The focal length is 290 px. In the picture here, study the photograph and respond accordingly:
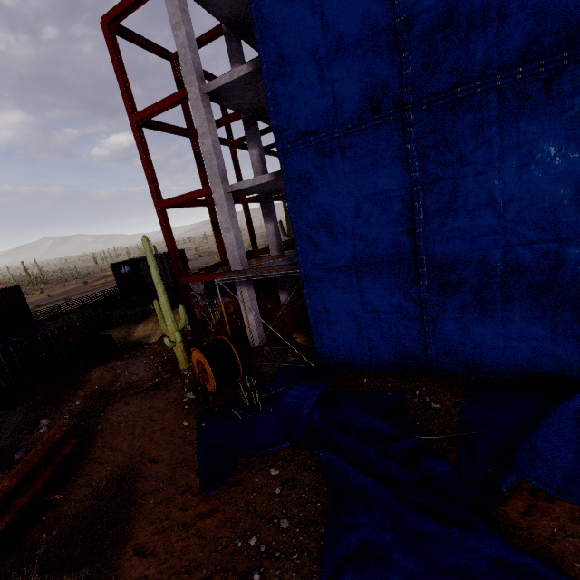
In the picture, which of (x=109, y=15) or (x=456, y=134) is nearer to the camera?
(x=456, y=134)

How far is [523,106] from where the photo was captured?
678 centimetres

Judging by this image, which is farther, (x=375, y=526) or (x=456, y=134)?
(x=456, y=134)

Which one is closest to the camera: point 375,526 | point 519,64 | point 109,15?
point 375,526

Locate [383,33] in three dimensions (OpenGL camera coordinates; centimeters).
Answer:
(241, 657, -744)

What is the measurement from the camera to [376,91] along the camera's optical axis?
787cm

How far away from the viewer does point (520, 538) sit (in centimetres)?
486

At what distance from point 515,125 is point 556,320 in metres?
5.11

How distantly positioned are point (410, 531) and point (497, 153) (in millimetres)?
8551

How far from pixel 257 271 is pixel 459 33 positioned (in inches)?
354

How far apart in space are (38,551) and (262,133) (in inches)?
836

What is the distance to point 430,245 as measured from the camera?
844 cm

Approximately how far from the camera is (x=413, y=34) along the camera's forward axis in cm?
720

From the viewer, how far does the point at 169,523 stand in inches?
251

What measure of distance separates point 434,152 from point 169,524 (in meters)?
11.0

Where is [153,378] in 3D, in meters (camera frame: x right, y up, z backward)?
(-6.21, -4.03, -13.21)

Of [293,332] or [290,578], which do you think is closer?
[290,578]

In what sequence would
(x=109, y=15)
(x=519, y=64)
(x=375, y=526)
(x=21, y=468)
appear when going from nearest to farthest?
(x=375, y=526)
(x=519, y=64)
(x=21, y=468)
(x=109, y=15)

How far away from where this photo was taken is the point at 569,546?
4.63 meters

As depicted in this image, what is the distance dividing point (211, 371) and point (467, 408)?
25.2 ft

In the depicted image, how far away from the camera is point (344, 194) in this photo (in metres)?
9.01

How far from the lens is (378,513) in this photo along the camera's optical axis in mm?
5574

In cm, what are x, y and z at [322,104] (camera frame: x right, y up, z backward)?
(94, 544, -852)
